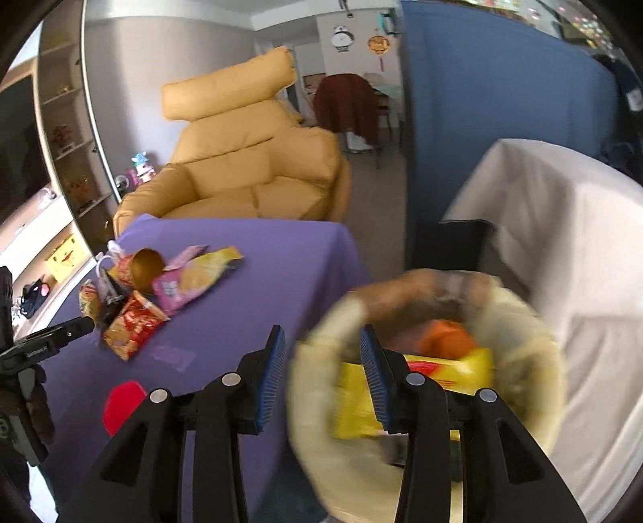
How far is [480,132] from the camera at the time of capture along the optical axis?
1.115ft

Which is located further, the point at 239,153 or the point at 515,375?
the point at 239,153

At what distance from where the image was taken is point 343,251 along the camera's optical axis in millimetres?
394

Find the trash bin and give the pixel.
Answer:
[535,402]

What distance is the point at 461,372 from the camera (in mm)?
152

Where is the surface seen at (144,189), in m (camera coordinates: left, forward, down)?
(0.574, 0.617, -0.262)

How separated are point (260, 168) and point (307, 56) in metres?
4.864

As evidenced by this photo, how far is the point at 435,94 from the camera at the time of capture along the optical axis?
324 mm

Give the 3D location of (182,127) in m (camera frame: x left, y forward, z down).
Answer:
(1.581, 2.132, -1.610)

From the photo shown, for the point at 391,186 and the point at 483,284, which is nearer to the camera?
the point at 483,284

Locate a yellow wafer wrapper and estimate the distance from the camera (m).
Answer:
(450, 374), 0.154 m

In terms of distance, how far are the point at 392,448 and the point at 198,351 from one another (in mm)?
214

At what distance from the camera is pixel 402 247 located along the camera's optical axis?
49.38 inches

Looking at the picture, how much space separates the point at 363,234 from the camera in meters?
1.382

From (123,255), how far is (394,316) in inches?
17.73

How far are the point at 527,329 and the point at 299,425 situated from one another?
0.676ft

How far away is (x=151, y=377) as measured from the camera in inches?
8.31

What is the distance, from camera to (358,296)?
244mm

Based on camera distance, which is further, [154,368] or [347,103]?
[347,103]
